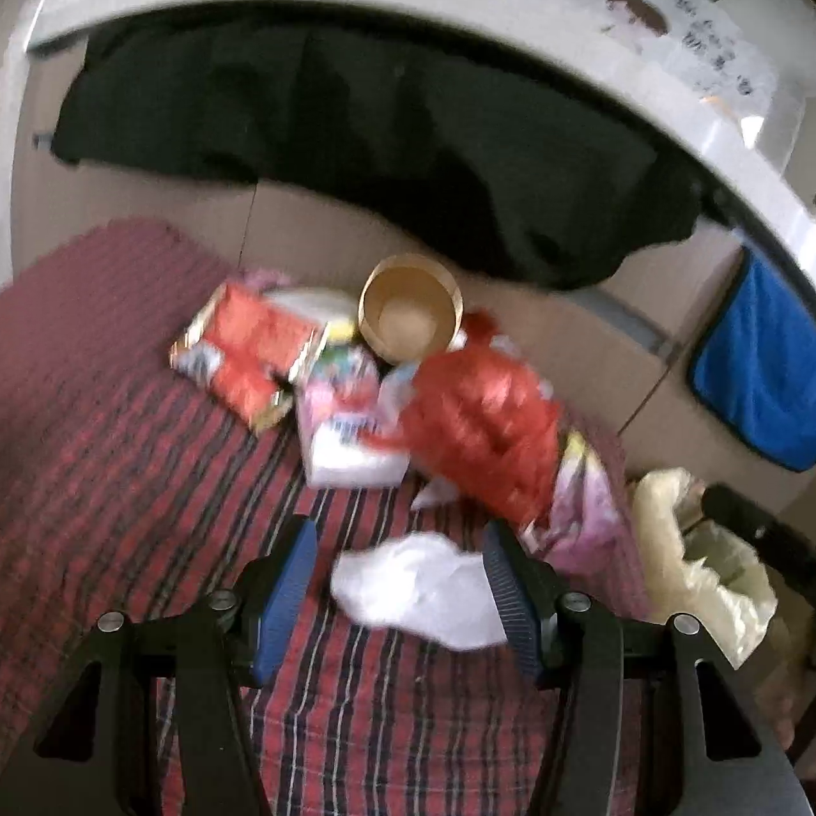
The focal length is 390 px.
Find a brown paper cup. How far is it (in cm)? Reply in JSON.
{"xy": [411, 309], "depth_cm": 26.4}
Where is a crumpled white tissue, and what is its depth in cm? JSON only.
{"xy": [422, 590], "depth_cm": 14.7}
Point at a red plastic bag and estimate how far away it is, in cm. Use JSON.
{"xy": [486, 424], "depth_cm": 18.4}
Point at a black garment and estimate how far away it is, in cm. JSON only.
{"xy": [371, 149], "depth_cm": 24.1}
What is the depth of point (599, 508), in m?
0.209
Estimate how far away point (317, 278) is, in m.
0.348
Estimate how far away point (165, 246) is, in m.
0.304
